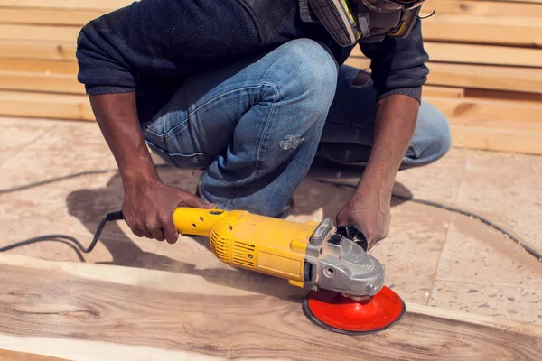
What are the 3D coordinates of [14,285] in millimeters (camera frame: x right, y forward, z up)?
(-802, 1873, -329)

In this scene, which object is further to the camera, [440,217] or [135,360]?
[440,217]

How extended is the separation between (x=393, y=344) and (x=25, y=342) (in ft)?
3.28

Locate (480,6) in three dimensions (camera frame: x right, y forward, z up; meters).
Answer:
(1.07, 3.07, 0.89)

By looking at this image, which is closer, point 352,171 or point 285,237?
point 285,237

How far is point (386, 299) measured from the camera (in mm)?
1727

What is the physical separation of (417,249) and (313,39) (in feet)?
3.08

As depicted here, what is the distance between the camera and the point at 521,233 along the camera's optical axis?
246 centimetres

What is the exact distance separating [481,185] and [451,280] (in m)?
0.85

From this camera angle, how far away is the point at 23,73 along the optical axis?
3.65 meters

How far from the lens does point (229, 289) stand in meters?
1.84

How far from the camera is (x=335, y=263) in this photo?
156cm

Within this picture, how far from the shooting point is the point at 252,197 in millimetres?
2223

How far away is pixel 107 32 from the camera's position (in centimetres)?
176

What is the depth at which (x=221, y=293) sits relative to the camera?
1.82 metres

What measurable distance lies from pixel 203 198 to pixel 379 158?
0.69 m

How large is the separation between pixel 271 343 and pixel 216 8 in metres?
0.94

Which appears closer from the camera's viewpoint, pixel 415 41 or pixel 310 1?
pixel 310 1

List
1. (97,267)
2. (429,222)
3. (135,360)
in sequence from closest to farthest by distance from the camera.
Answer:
(135,360)
(97,267)
(429,222)

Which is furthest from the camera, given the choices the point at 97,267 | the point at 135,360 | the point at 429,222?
the point at 429,222

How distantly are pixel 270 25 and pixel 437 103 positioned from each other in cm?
170

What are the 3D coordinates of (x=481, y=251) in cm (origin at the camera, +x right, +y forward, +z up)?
(83, 235, -28)

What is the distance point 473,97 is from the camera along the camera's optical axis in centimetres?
323
